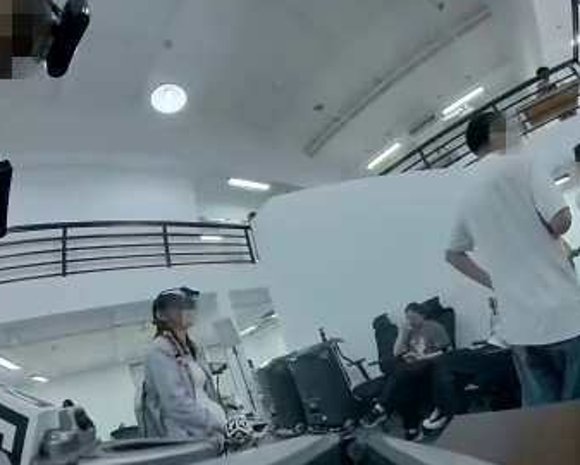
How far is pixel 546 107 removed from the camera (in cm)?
249.5

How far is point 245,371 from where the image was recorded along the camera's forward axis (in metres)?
3.351

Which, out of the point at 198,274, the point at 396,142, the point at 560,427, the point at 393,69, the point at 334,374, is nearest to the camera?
the point at 560,427

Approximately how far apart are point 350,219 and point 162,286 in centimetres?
281.6

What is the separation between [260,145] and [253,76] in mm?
1729

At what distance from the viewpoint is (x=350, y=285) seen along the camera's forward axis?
3073 mm

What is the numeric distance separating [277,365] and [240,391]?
699mm

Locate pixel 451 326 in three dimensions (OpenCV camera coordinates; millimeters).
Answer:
(1420, 782, 1893)

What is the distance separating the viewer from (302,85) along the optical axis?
5471 mm

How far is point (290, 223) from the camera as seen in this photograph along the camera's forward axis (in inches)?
164.70

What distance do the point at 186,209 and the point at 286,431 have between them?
160.01 inches

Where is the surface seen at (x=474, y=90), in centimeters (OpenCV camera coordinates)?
(392.9, -361.9, 507.0)

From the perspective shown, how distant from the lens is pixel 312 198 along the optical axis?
12.614 feet

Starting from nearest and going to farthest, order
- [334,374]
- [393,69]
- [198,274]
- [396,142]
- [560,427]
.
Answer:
1. [560,427]
2. [334,374]
3. [198,274]
4. [393,69]
5. [396,142]

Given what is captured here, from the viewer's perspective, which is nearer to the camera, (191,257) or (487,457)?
(487,457)

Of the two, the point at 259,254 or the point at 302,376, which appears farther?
the point at 259,254

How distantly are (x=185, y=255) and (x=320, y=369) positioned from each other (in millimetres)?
3062

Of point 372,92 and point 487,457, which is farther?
point 372,92

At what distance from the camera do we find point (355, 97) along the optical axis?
231.38 inches

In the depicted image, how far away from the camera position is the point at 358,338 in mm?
2843

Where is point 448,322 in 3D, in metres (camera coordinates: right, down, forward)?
(1.402, 0.759, 1.930)

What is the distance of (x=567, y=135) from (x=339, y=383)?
172.56 inches

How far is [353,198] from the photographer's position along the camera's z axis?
3219mm
